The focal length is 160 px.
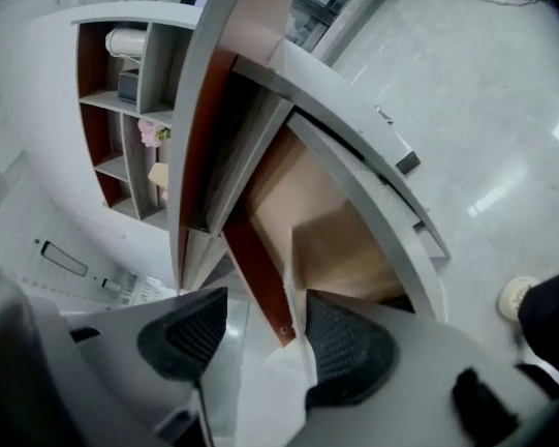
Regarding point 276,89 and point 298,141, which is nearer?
point 276,89

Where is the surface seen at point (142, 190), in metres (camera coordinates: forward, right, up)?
(0.579, -0.660, 0.150)

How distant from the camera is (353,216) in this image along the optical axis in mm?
141

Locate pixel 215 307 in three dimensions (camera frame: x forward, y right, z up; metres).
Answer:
(0.077, -0.035, -0.047)

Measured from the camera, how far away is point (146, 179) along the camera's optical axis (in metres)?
0.581

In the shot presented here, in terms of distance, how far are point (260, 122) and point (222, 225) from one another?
148mm

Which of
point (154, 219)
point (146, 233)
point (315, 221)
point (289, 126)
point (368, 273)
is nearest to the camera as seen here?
point (289, 126)

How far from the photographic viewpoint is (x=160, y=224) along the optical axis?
730mm

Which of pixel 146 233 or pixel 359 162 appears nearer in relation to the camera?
pixel 359 162

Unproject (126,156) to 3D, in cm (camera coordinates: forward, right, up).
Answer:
(37.1, -53.4, 22.9)

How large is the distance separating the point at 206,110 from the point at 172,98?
52.7 cm

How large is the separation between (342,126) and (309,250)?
5.38 inches

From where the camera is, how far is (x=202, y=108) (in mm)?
64

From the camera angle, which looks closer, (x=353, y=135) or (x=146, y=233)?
(x=353, y=135)

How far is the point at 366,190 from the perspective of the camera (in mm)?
82

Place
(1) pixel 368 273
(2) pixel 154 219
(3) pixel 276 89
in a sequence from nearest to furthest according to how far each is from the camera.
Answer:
(3) pixel 276 89, (1) pixel 368 273, (2) pixel 154 219

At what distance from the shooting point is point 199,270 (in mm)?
374

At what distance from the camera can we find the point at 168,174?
85mm

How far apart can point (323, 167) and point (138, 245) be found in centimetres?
211.4

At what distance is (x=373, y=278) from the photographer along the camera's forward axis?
0.140 m

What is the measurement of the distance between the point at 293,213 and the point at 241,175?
0.083 metres

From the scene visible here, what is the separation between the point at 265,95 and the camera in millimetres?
91

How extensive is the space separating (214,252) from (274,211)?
156 millimetres
